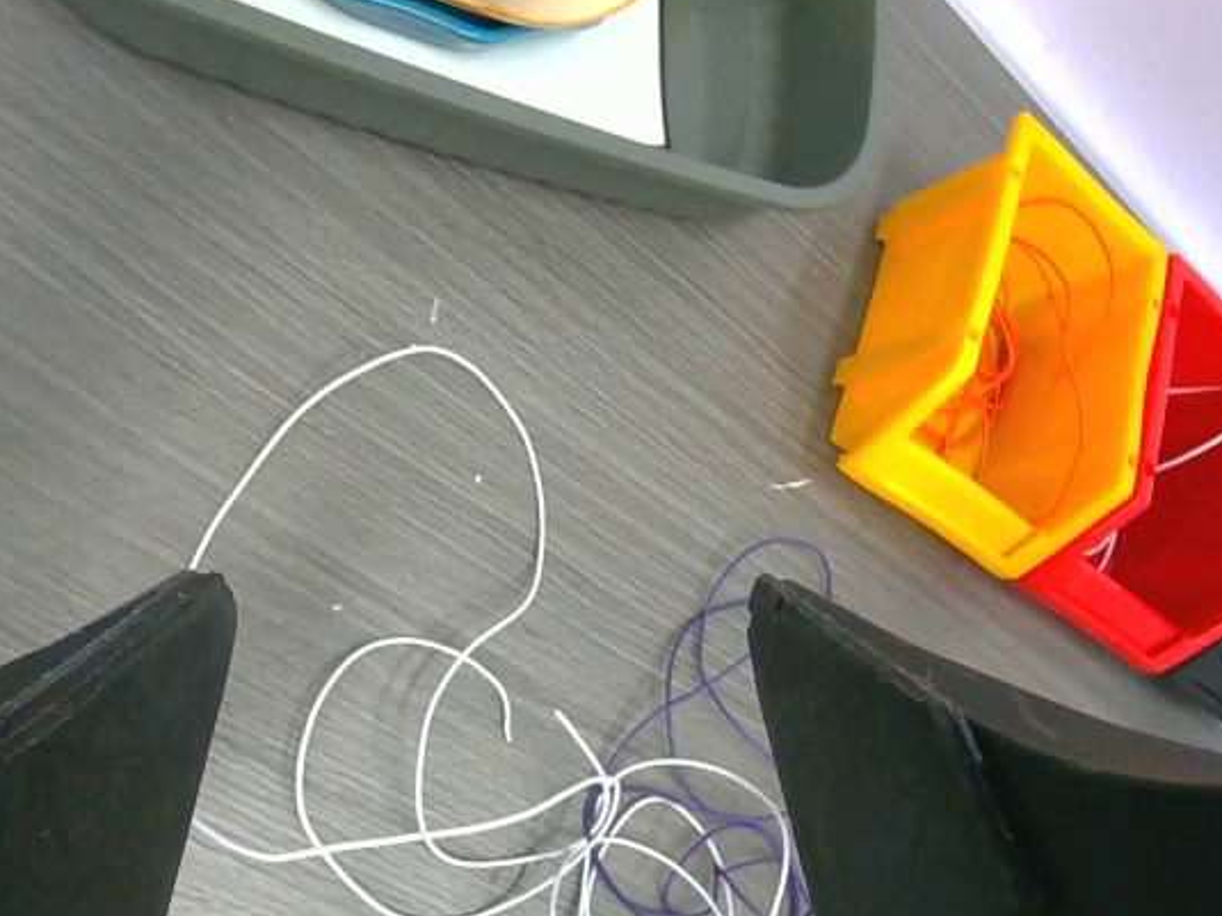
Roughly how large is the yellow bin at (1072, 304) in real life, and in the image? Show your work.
True span ~ 17.1 cm
Edge pixels: (877, 232), (1132, 487)
Apparent span = sqrt((1132 - 877)**2 + (487 - 232)**2) = 361 px
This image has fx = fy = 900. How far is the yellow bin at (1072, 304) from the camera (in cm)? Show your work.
Distance from the camera = focal length * true span / apparent span = 900 * 17.1 / 361 = 42.6 cm
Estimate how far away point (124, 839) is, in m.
0.106
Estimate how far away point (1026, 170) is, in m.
0.418
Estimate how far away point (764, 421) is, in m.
0.414
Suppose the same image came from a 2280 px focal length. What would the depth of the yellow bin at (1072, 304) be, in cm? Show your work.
Distance from the camera = focal length * true span / apparent span = 2280 * 17.1 / 361 = 108.0 cm
